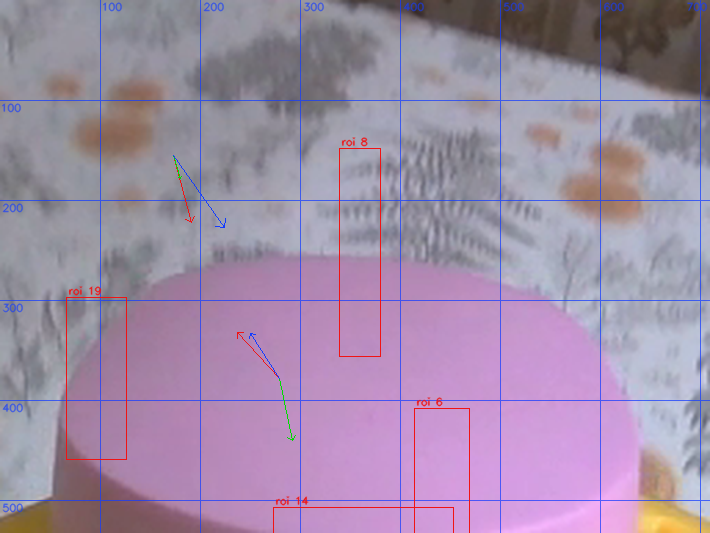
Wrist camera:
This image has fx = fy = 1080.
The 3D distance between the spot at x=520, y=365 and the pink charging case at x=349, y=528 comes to 2.4 cm.
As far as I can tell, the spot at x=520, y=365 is 7.9 cm from the camera.
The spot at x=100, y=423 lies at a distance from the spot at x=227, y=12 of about 59.8 cm.
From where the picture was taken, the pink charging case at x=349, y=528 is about 5.9 cm away.
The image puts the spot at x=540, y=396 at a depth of 7.5 cm.
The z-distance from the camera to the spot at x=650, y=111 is 59.9 cm.
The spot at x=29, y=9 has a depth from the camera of 61.2 cm.
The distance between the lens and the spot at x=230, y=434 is 6.7 cm.
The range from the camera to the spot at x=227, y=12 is 63.9 cm.
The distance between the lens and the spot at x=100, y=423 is 6.7 cm.
